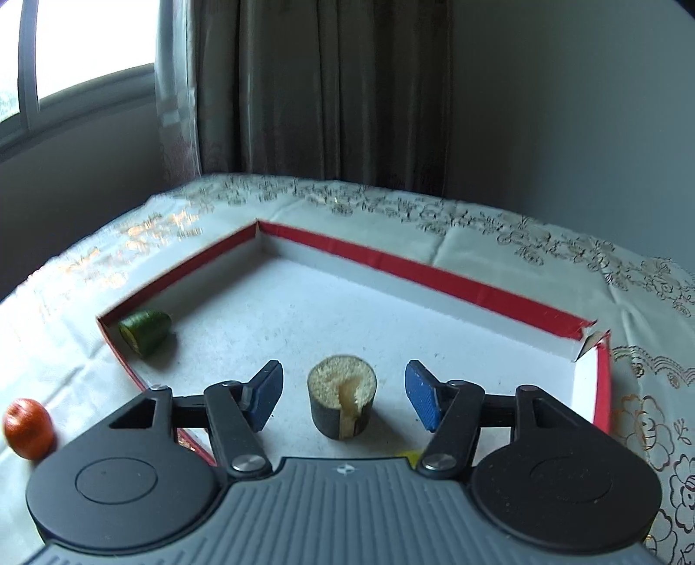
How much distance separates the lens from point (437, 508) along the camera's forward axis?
44mm

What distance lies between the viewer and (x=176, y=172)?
0.635m

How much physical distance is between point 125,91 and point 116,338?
2.329 ft

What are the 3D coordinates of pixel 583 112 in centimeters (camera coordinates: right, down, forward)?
(68.4, -51.1, 64.3)

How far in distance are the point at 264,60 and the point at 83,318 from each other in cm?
57.4

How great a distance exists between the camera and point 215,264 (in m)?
0.280

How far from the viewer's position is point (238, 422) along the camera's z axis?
72mm

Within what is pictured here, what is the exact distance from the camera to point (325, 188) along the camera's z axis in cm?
48.6

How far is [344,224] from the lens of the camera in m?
0.372

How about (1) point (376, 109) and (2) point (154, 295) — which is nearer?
(2) point (154, 295)

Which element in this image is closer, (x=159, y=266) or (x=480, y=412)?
(x=480, y=412)

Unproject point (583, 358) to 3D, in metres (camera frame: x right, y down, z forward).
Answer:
(0.172, 0.049, 0.185)

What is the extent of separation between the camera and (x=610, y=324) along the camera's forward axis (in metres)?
0.228

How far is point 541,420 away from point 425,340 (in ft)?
0.488

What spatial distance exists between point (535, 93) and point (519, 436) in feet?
3.486

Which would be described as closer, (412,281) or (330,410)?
(330,410)

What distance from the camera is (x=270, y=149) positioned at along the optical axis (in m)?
0.653

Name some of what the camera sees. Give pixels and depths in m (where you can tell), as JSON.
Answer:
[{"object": "orange tangerine", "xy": [28, 428]}, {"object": "green cut fruit", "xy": [146, 331], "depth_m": 0.197}, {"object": "red-rimmed box", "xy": [391, 261], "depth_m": 0.253}]
